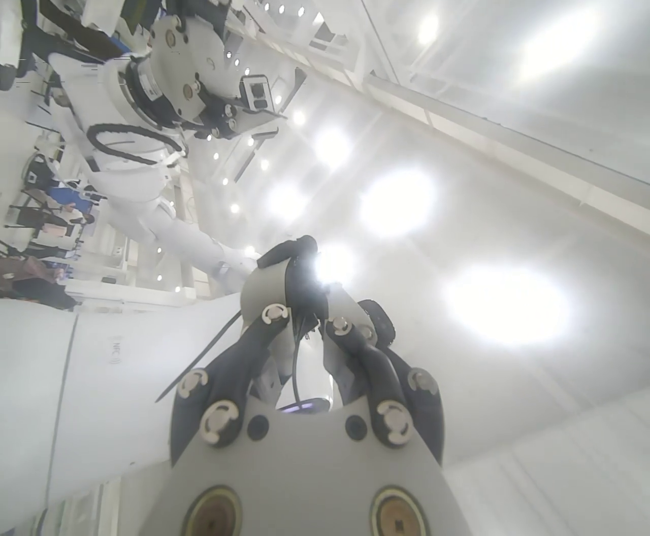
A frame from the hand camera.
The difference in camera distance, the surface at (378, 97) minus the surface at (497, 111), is 102cm.
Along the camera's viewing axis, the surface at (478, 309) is 423cm out.
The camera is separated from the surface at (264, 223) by 592cm.
